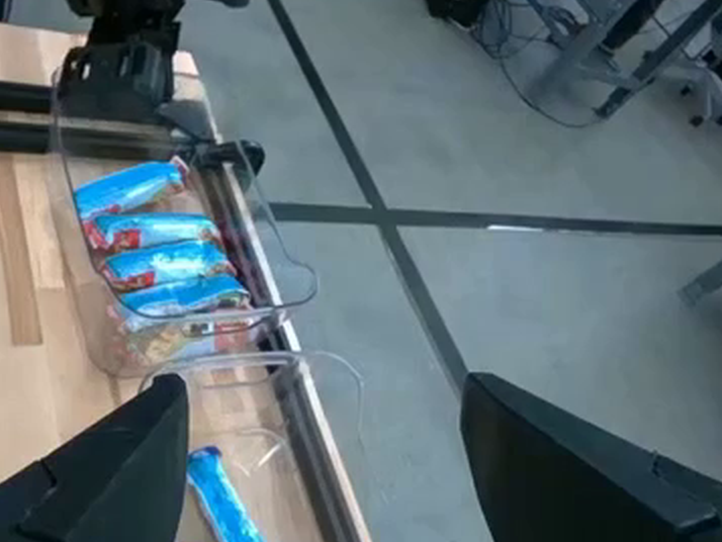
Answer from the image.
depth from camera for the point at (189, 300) Approximately 21.4 in
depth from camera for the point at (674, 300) Approximately 113.8 in
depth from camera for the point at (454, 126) Approximately 112.7 in
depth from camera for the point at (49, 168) Approximately 23.0 in
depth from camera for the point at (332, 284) Approximately 75.2 in
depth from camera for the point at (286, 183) Approximately 81.5 in
